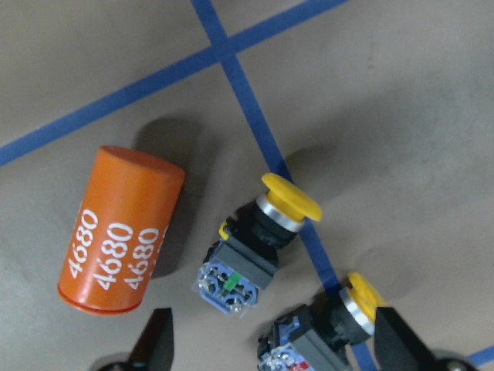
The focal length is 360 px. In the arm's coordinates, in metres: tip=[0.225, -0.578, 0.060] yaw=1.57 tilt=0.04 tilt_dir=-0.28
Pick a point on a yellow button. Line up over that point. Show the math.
Yellow button: at (258, 243)
Where the gripper would land: (273, 287)
Error right in the image ~ -0.008 m
Error up in the image ~ 0.023 m
Image right, in the arm's axes = (cos(yaw), sin(yaw)) = (cos(1.57), sin(1.57)) = (0.001, 1.000)
Image up, in the arm's axes = (-sin(yaw), cos(yaw)) = (-1.000, 0.001)
Move = error right * image right + error up * image up = -0.008 * (0.001, 1.000) + 0.023 * (-1.000, 0.001) = (-0.023, -0.008) m
New position = tip + move = (0.225, -0.578) + (-0.023, -0.008) = (0.202, -0.586) m
Distance to move = sqrt((-0.023)**2 + (-0.008)**2) = 0.024 m
Already lined up (within 0.02 m)? 0.024 >= 0.02, so no
